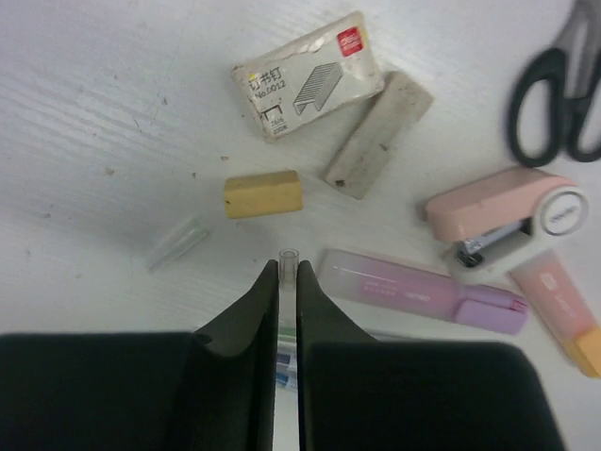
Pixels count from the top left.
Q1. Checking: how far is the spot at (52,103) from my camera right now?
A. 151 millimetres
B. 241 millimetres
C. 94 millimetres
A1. A

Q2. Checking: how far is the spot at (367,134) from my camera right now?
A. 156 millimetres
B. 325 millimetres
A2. A

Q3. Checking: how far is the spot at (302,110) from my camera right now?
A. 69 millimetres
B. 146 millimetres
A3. B

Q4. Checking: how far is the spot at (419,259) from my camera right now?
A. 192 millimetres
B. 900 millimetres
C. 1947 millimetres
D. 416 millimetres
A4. A

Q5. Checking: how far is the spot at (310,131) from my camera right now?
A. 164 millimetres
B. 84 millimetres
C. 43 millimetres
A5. A

